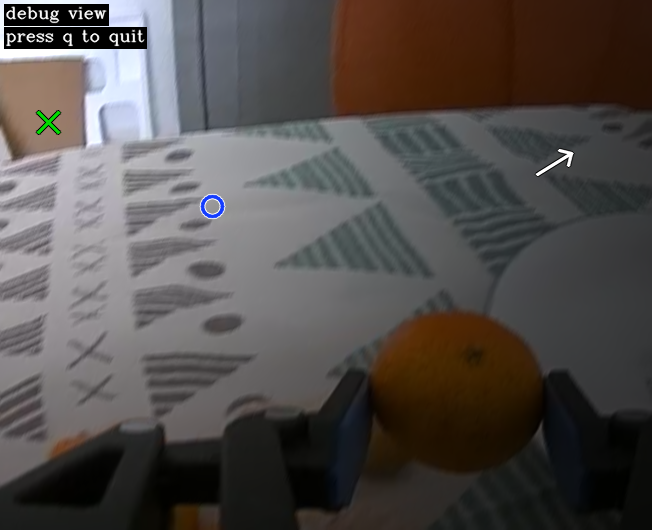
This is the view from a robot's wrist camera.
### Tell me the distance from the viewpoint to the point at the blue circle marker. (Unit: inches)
about 15.5 inches

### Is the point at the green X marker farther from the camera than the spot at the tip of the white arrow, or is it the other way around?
the point at the green X marker

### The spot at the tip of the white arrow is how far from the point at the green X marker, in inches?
about 57.1 inches

